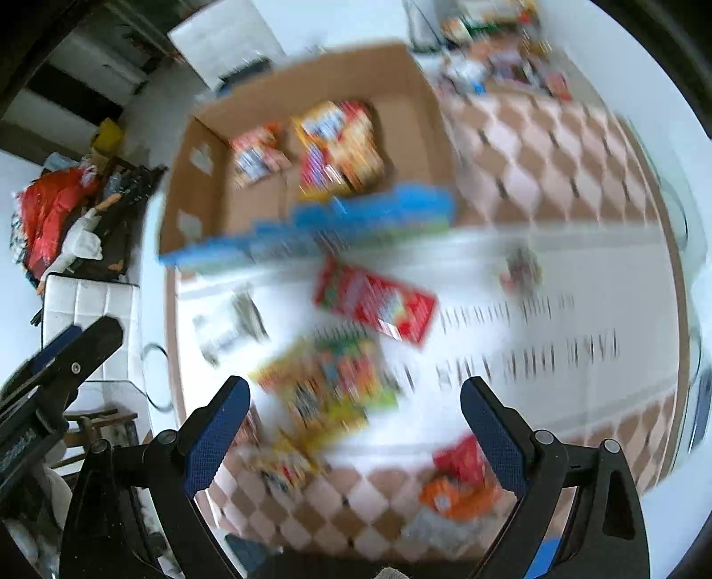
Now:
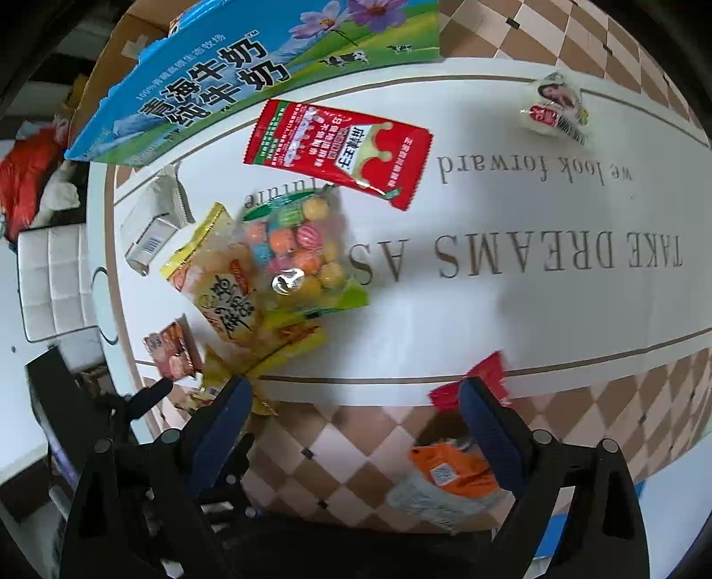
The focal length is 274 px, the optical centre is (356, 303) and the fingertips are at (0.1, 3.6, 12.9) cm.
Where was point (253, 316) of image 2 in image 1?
[321, 410]
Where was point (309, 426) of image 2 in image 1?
[348, 481]
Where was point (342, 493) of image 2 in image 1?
[367, 532]
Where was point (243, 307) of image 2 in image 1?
[315, 404]
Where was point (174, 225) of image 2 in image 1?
[252, 338]
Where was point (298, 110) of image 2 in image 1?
[352, 272]
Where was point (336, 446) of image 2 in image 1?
[367, 495]
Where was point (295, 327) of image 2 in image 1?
[347, 417]
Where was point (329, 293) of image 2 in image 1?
[372, 397]
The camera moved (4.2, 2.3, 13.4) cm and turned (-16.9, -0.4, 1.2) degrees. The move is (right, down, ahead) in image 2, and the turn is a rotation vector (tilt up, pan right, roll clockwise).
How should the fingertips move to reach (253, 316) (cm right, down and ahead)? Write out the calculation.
Match in image 1: (321, 410)
Lens distortion: small
With the camera's turn undone = (321, 410) rotated by (16.9, 0.4, -1.2) degrees = (326, 325)
Parallax in x = 326 - 253 = 73 px
Pixels from centre = 326 - 356 = -30 px
Depth = (focal length * move right - pixels from centre * move ahead) / parallax = (274 * 4.2 - (-30) * 13.4) / 73 = (1150.8 - (-402)) / 73 = 1552.8 / 73 = 21.3 cm
Right of the camera ≈ -8.4 cm
Down from the camera ≈ 1.1 cm
Offset = (right, down, depth) - fingertips = (-8.4, 1.1, 21.3) - (0.1, 3.6, 12.9) = (-8.5, -2.5, 8.4) cm
Would the fingertips close on that exact spot? no
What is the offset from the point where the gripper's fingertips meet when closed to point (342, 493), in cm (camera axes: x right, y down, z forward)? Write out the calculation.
Match in image 1: (367, 532)
Lens distortion: too large to triangulate
Depth by eye ≈ 25.8 cm
Right of the camera ≈ -1.7 cm
Down from the camera ≈ 21.7 cm
Offset = (right, down, depth) - fingertips = (-1.7, 21.7, 25.8) - (0.1, 3.6, 12.9) = (-1.8, 18.1, 12.9) cm
Would the fingertips close on that exact spot? no
